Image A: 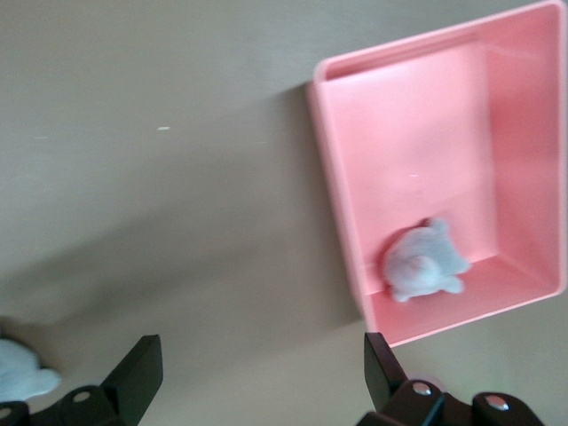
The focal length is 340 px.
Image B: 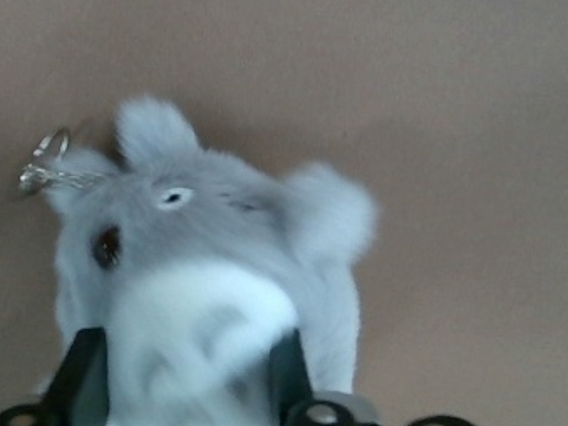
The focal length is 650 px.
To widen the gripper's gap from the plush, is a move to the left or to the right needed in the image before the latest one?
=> Left.
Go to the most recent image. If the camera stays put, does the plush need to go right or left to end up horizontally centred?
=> Right.
